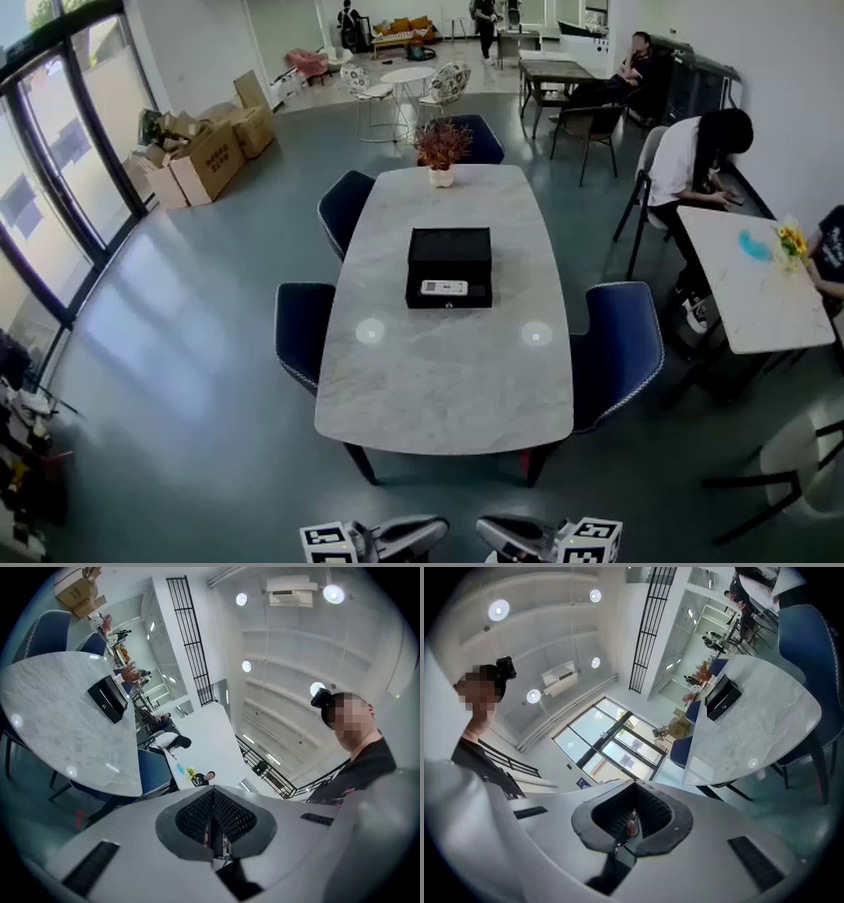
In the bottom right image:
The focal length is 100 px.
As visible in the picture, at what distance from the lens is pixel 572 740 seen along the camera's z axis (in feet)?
11.999

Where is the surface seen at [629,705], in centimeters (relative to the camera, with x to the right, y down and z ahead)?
(-27.4, -133.4, 463.3)

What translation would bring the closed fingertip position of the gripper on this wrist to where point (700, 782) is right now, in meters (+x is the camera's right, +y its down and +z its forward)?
(0.279, 0.155, 0.239)

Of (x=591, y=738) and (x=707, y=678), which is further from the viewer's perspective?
(x=591, y=738)

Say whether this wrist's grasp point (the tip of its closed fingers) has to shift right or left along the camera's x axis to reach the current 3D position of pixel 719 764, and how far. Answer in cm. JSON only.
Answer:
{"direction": "right", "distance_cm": 32.5}

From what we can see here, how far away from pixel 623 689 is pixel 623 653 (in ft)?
6.071

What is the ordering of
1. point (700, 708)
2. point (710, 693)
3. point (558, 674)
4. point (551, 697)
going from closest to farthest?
point (710, 693)
point (700, 708)
point (558, 674)
point (551, 697)

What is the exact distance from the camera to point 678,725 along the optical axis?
3348 millimetres

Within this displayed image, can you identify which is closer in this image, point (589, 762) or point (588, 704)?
point (589, 762)

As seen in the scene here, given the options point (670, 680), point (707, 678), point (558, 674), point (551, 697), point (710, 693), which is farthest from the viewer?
point (670, 680)

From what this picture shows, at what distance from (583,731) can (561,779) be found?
6.783 ft

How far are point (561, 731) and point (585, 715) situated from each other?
1.320m

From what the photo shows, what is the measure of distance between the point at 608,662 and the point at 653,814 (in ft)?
19.829

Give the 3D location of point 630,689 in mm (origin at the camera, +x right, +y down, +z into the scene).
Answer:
(-208, -2415, 5217)

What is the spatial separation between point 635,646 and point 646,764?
16.024ft

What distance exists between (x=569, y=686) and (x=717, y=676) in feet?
16.190

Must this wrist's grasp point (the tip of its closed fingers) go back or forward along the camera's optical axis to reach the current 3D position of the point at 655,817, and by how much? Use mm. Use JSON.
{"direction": "back", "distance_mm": 37}

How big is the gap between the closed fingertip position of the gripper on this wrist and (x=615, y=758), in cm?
369.7

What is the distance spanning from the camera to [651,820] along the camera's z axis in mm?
73

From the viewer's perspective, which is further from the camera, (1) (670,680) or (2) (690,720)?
(1) (670,680)

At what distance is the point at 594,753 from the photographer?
355.8 cm

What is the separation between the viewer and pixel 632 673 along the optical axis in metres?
4.490

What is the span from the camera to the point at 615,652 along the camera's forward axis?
3.976 metres

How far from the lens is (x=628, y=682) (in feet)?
16.702

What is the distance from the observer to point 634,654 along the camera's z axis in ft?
12.160

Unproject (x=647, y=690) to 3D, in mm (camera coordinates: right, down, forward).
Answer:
(684, -2176, 4840)

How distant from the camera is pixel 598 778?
3.175 meters
